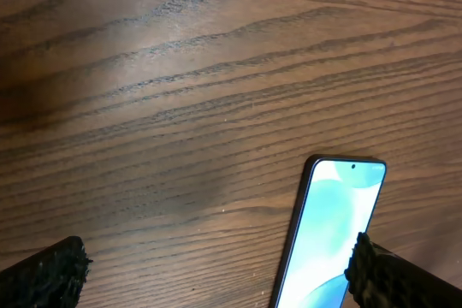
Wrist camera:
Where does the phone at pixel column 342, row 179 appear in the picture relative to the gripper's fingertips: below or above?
above
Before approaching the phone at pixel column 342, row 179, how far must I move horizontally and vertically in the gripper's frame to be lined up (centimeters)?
9 centimeters right and 3 centimeters down
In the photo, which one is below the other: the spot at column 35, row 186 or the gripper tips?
the gripper tips
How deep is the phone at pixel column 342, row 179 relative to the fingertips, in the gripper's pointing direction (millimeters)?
102 millimeters
